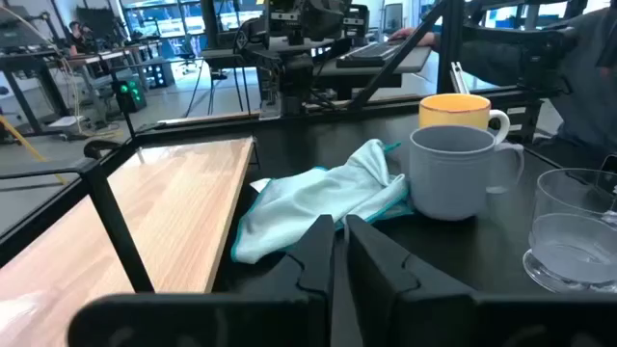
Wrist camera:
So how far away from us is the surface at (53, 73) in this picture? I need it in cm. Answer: I'd say 371 centimeters.
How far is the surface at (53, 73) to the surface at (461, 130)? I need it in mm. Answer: roughly 4830 millimeters
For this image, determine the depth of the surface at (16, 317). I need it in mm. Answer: Maybe 236 millimeters.
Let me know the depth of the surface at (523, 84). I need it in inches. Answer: It's 31 inches away.
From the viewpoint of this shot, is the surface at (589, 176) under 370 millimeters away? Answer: Yes
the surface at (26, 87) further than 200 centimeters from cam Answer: Yes
